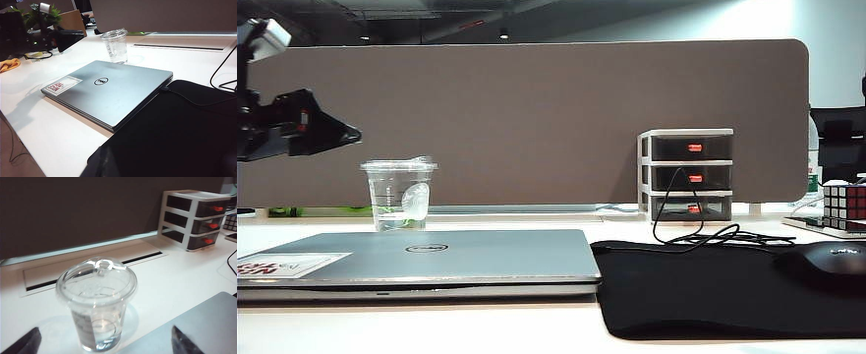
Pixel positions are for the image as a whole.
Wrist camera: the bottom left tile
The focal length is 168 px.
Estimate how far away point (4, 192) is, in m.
0.353
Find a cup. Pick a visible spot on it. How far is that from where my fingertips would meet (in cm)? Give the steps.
Where the fingertips would meet: at (105, 333), depth: about 9.5 cm
Cup: at (97, 302), depth: about 17.4 cm
Ahead = object depth - fingertip depth = 17.4 - 9.5 = 7.9 cm
Right of the fingertips: about -1.6 cm
Down from the fingertips: about 0.0 cm
Straight-line distance = sqrt(ahead^2 + right^2 + down^2) = sqrt(7.9^2 + (-1.6)^2 + 0.0^2) = 8.1 cm
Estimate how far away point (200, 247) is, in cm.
52.9
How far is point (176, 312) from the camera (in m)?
0.303
